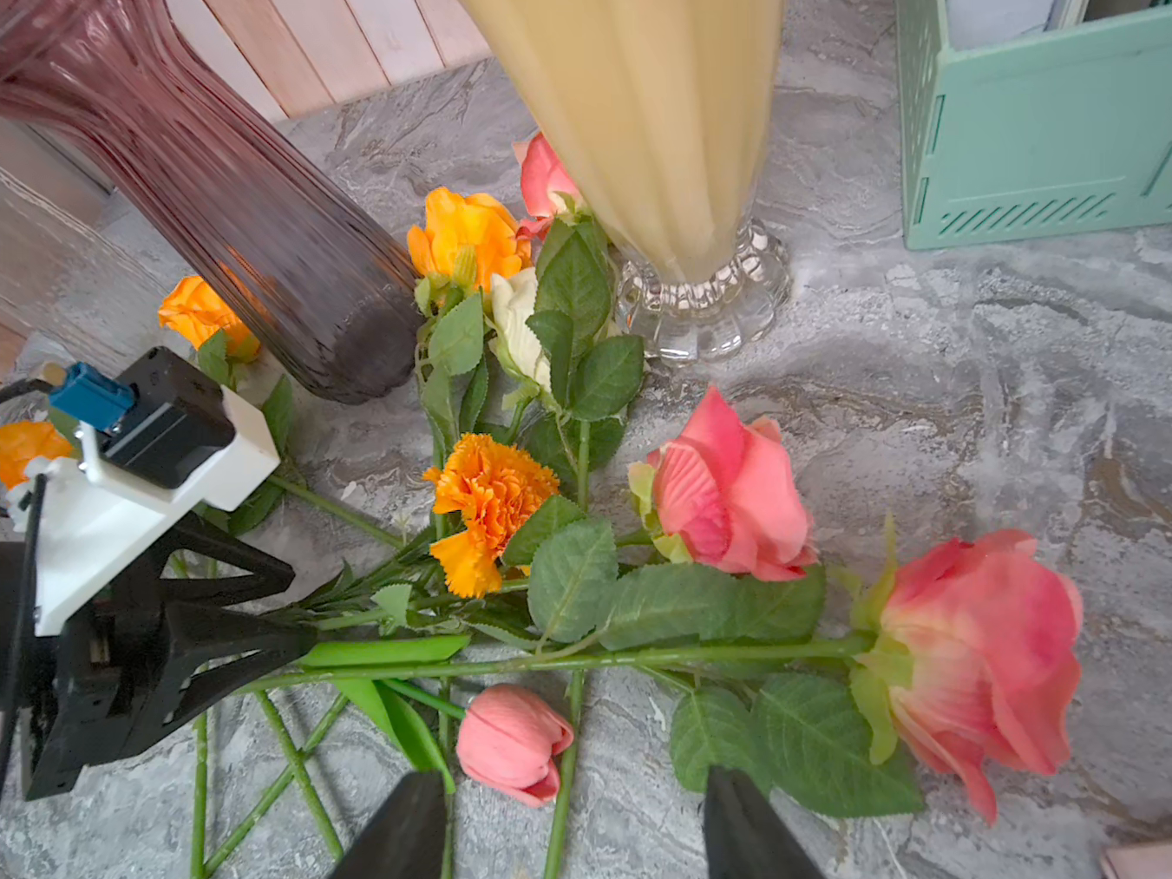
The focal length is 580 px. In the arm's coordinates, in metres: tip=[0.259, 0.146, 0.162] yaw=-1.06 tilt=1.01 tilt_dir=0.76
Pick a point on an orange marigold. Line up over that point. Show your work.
Orange marigold: pixel (491, 504)
Going straight down, the gripper lands at: (728, 803)
Offset right in the image: about -0.077 m
Offset up in the image: about 0.103 m
Image right, in the arm's axes = (cos(yaw), sin(yaw)) = (cos(-1.06), sin(-1.06)) = (0.489, -0.872)
Image up, in the arm's axes = (-sin(yaw), cos(yaw)) = (0.872, 0.489)
Move = offset right * image right + offset up * image up = -0.077 * (0.489, -0.872) + 0.103 * (0.872, 0.489) = (0.052, 0.118) m
Goal = tip + move = (0.259, 0.146) + (0.052, 0.118) = (0.311, 0.264) m
Distance to move = sqrt(0.052^2 + 0.118^2) = 0.129 m
Lined up to begin with (within 0.02 m)? 0.129 >= 0.02, so no
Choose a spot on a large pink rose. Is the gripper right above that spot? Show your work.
Large pink rose: pixel (978, 658)
Going straight down, the gripper lands at: (728, 803)
Offset right in the image: about 0.080 m
Offset up in the image: about 0.032 m
Image right, in the arm's axes = (cos(yaw), sin(yaw)) = (cos(-1.06), sin(-1.06)) = (0.489, -0.872)
Image up, in the arm's axes = (-sin(yaw), cos(yaw)) = (0.872, 0.489)
Move = offset right * image right + offset up * image up = 0.080 * (0.489, -0.872) + 0.032 * (0.872, 0.489) = (0.067, -0.054) m
Goal = tip + move = (0.259, 0.146) + (0.067, -0.054) = (0.326, 0.092) m
Distance to move = sqrt(0.067^2 + (-0.054)^2) = 0.086 m
Lined up (within 0.02 m)? 0.086 >= 0.02, so no
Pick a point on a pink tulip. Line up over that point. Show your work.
Pink tulip: pixel (513, 744)
Going straight down, the gripper lands at: (728, 803)
Offset right in the image: about -0.077 m
Offset up in the image: about 0.019 m
Image right, in the arm's axes = (cos(yaw), sin(yaw)) = (cos(-1.06), sin(-1.06)) = (0.489, -0.872)
Image up, in the arm's axes = (-sin(yaw), cos(yaw)) = (0.872, 0.489)
Move = offset right * image right + offset up * image up = -0.077 * (0.489, -0.872) + 0.019 * (0.872, 0.489) = (-0.021, 0.076) m
Goal = tip + move = (0.259, 0.146) + (-0.021, 0.076) = (0.238, 0.222) m
Distance to move = sqrt((-0.021)^2 + 0.076^2) = 0.079 m
Lined up to begin with (within 0.02 m)? 0.079 >= 0.02, so no
